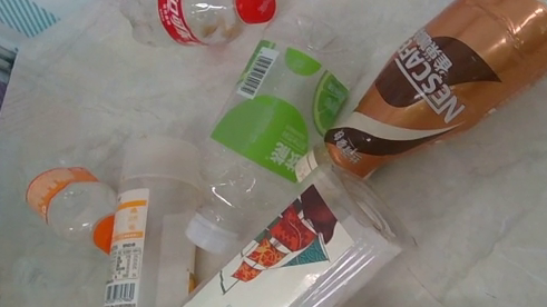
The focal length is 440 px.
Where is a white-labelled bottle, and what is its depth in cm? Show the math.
Location: (149, 281)
Opposite edges: (112, 243), (193, 255)
Size in the image = √((193 − 112)² + (255 − 243)²) = 82 px
Real size ≈ 5.5 cm
Distance from the camera = focal length × real size ÷ size in the image = 440 × 5.5 ÷ 82 = 29.5 cm
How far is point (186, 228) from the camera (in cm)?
28.6
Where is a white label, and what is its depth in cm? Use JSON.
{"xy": [273, 270], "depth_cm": 21.1}
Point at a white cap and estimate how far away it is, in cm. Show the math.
Location: (216, 239)
Opposite edges: (188, 224), (229, 246)
Size in the image = √((229 − 188)² + (246 − 224)²) = 47 px
Real size ≈ 3.1 cm
Distance from the camera = focal length × real size ÷ size in the image = 440 × 3.1 ÷ 47 = 29.0 cm
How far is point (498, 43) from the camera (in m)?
0.20
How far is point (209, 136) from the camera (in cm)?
28.0
